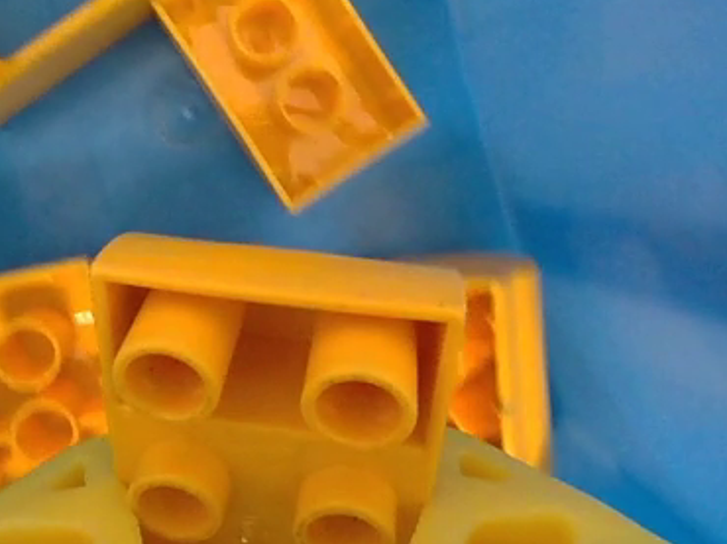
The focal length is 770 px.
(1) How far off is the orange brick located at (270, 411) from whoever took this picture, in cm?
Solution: 6.9 centimeters.
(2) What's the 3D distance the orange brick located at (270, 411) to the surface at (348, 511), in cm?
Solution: 1.1 centimeters.
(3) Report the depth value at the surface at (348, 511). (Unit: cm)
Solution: 7.0 centimeters.
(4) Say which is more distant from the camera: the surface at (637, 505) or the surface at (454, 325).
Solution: The surface at (637, 505).
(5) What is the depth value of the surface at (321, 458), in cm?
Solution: 7.0 centimeters.
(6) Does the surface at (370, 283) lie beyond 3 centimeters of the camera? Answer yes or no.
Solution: Yes.
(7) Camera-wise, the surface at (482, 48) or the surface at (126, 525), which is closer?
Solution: The surface at (126, 525).
